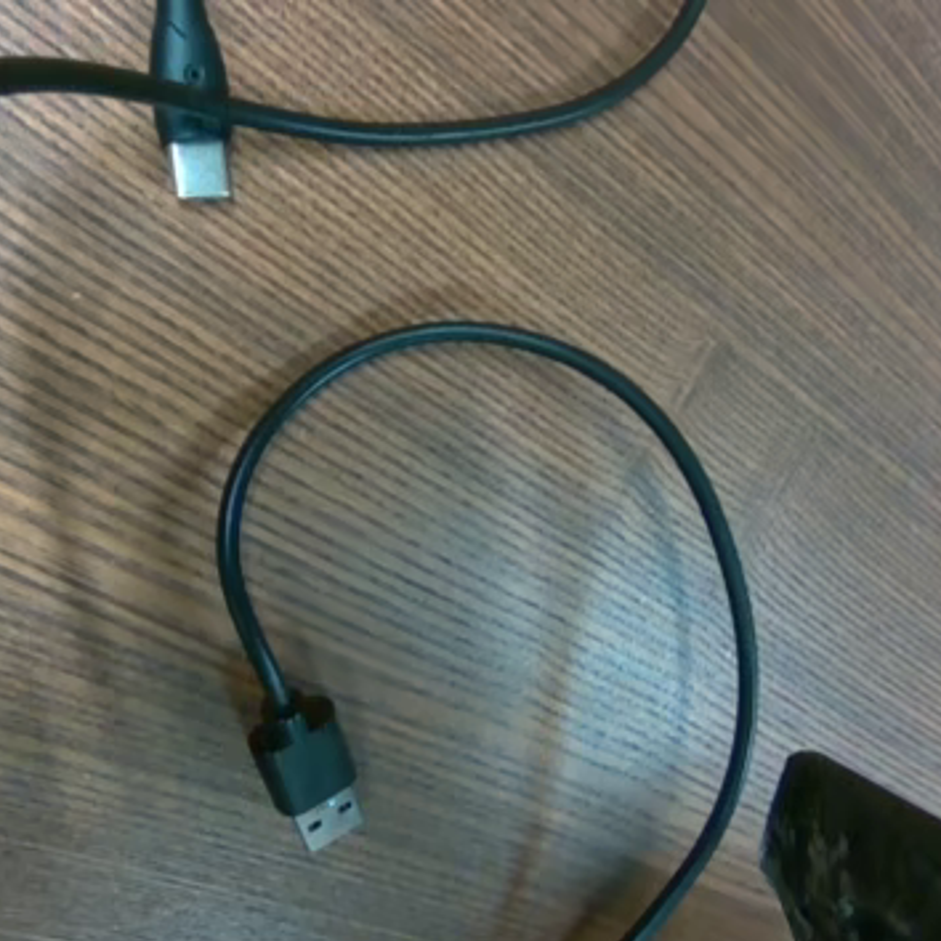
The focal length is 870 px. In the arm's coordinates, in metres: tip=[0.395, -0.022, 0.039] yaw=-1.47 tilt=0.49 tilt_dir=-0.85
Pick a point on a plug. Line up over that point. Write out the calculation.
Plug: pixel (301, 756)
Spot straight below the gripper: (245, 640)
Offset right in the image: about 0.008 m
Offset up in the image: about -0.020 m
Image right, in the arm's axes = (cos(yaw), sin(yaw)) = (cos(-1.47), sin(-1.47)) = (0.101, -0.995)
Image up, in the arm's axes = (-sin(yaw), cos(yaw)) = (0.995, 0.101)
Move = offset right * image right + offset up * image up = 0.008 * (0.101, -0.995) + (-0.020) * (0.995, 0.101) = (-0.019, -0.010) m
Goal = tip + move = (0.395, -0.022) + (-0.019, -0.010) = (0.376, -0.032) m
Length of the move = sqrt((-0.019)^2 + (-0.010)^2) = 0.021 m
Already lined up (within 0.02 m)? 0.021 >= 0.02, so no
